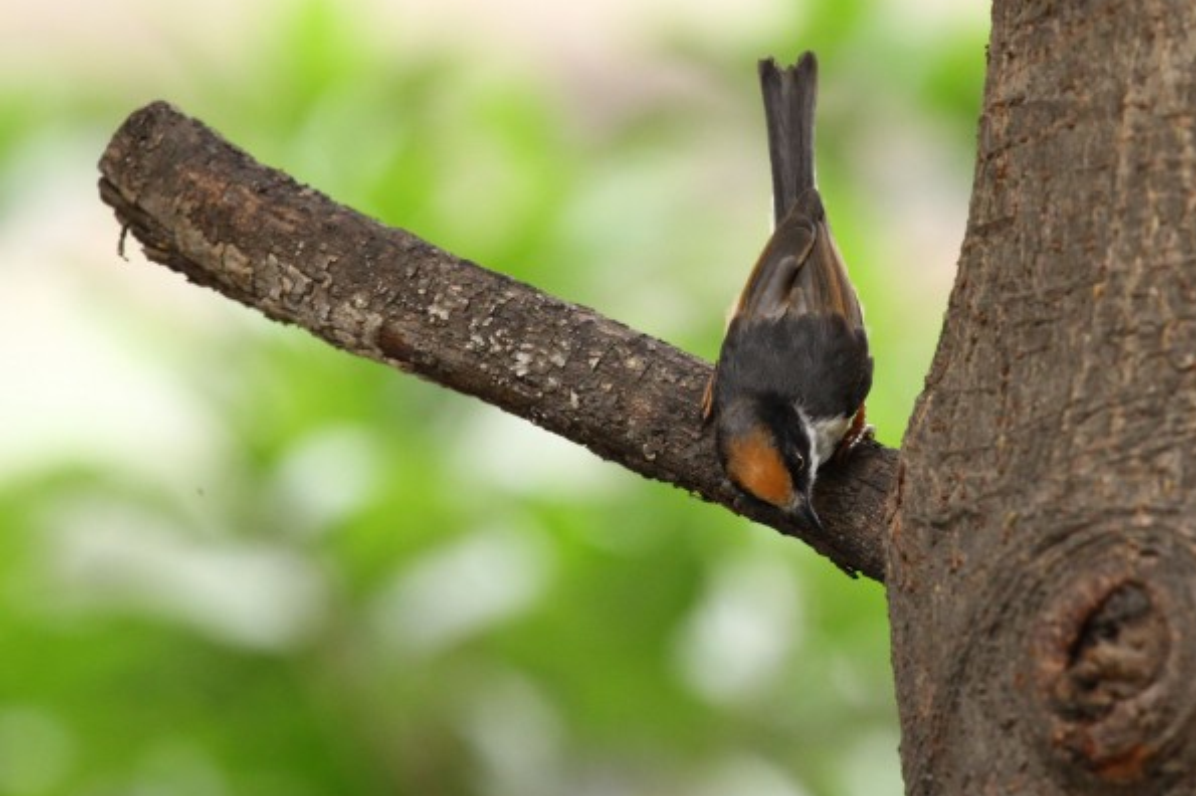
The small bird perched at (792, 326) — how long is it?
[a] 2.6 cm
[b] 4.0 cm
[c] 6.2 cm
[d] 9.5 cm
d
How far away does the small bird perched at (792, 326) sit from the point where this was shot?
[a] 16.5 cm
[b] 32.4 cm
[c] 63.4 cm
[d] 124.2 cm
c
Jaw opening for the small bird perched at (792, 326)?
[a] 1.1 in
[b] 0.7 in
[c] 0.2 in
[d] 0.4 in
a
